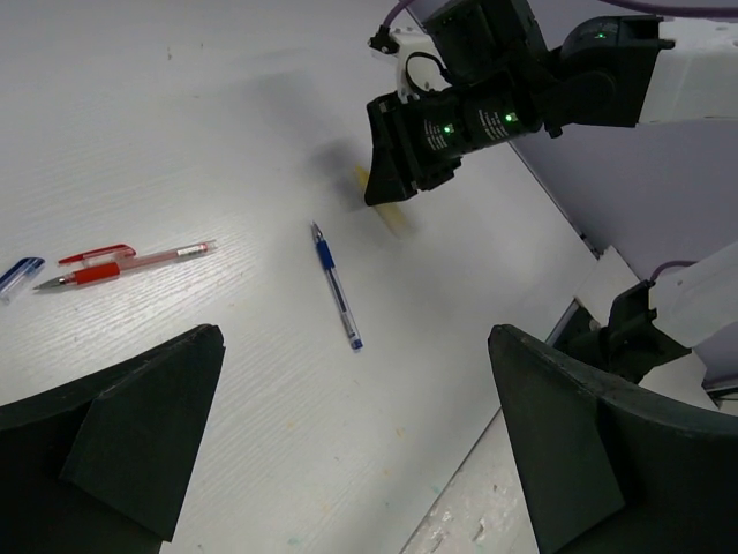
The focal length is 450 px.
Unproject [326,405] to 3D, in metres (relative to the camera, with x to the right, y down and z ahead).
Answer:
(-0.040, 0.107, 0.395)

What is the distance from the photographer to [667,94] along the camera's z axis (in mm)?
316

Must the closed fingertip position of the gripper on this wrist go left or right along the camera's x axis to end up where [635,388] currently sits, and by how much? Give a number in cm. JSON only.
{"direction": "right", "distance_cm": 5.9}

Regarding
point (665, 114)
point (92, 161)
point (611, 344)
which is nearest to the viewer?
point (665, 114)

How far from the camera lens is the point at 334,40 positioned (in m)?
0.609

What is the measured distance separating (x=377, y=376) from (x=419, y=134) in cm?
23.3

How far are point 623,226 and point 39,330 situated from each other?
2.618ft

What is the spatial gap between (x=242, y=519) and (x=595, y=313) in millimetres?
562

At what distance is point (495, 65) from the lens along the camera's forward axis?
1.142 ft

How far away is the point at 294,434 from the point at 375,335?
12.8cm

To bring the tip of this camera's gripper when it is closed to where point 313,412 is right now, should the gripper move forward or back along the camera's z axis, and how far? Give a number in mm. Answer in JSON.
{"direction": "forward", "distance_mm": 235}

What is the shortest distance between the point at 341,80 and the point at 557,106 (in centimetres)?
33.0

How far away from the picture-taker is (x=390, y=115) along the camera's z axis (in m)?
0.428

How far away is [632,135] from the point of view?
0.682 m

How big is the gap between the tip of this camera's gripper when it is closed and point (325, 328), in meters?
0.279

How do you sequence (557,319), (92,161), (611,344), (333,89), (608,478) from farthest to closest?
(557,319)
(333,89)
(611,344)
(92,161)
(608,478)

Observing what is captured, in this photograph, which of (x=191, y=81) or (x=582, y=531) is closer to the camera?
(x=582, y=531)

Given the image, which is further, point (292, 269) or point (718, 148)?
point (718, 148)

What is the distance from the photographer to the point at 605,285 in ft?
2.345

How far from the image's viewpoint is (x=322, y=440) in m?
0.380

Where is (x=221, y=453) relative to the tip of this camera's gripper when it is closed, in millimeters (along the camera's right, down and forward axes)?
(-106, 110, 185)

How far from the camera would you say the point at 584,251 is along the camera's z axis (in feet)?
2.413

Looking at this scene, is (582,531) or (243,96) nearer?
(582,531)

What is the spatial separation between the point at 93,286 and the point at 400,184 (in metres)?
0.286

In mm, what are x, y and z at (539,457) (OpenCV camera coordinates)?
(40, 42, 108)

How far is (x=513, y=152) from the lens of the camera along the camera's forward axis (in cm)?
74.3

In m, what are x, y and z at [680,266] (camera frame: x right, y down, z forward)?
(0.501, -0.028, 0.724)
